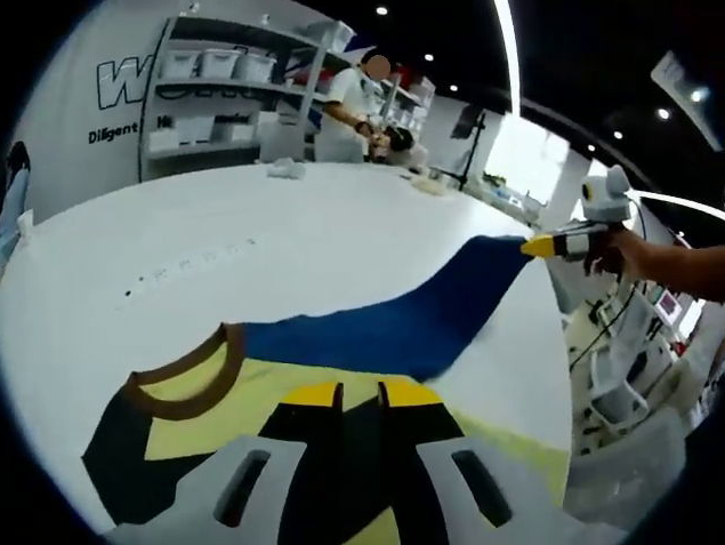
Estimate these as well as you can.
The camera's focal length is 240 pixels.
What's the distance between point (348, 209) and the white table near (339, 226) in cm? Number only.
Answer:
12.9
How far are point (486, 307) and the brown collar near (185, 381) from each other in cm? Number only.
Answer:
36.8
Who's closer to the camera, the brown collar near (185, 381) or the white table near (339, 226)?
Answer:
brown collar
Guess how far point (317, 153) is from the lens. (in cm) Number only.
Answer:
121.6
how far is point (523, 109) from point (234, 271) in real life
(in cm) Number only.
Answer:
606.6
